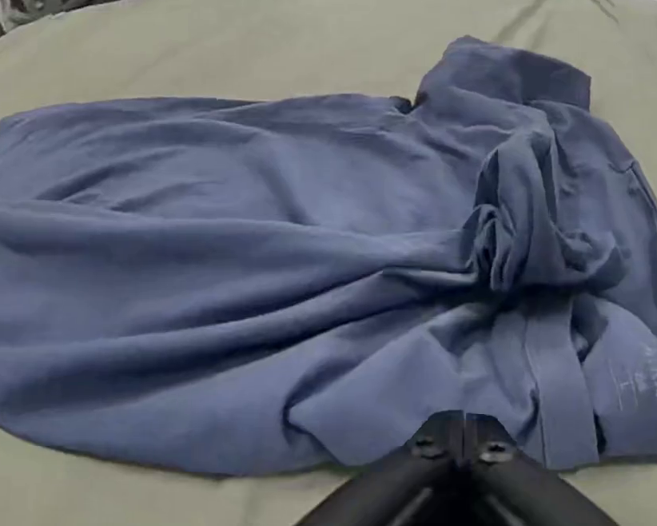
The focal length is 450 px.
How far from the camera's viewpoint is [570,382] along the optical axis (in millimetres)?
147

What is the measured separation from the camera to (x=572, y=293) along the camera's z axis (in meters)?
0.179

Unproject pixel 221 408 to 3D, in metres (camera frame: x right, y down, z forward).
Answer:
(-0.045, 0.058, 0.179)

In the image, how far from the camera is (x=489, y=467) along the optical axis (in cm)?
7.9

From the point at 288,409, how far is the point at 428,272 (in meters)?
0.081

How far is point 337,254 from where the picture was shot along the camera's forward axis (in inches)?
8.34

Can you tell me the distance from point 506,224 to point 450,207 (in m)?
0.060

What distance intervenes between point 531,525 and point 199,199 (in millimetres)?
260

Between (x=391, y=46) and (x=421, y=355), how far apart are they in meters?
0.397

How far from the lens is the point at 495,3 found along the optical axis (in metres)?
0.574

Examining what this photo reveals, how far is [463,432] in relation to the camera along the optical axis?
0.312 ft

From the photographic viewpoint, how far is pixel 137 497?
0.169m

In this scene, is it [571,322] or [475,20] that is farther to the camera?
[475,20]

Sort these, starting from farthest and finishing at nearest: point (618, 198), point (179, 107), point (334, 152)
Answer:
point (179, 107), point (334, 152), point (618, 198)

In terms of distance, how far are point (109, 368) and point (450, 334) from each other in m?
0.154

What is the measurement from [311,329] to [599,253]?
0.432 feet

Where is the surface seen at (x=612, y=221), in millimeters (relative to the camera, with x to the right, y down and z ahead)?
(154, -21, 214)

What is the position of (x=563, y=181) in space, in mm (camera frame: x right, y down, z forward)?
(140, -49, 244)

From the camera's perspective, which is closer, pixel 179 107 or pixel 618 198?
pixel 618 198

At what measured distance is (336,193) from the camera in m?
0.264

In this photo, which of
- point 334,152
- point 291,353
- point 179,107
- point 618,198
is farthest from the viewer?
point 179,107

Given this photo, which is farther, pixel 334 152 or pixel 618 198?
pixel 334 152

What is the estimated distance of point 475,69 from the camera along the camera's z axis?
0.298 meters
